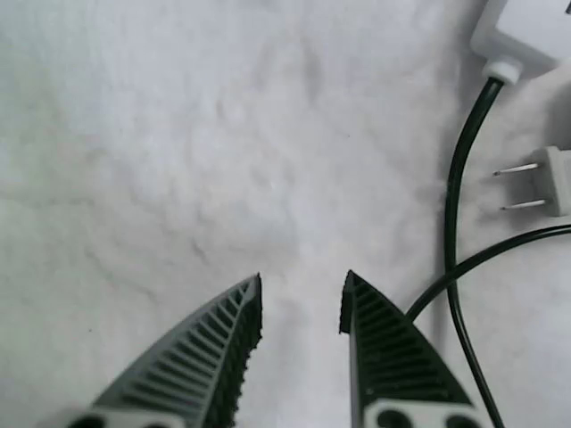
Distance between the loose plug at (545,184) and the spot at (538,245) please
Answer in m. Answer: 0.024
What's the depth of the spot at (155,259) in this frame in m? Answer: 0.158
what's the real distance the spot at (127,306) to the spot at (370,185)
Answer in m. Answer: 0.106
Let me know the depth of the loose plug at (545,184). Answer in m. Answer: 0.139
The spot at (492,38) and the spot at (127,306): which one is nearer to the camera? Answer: spot at (492,38)
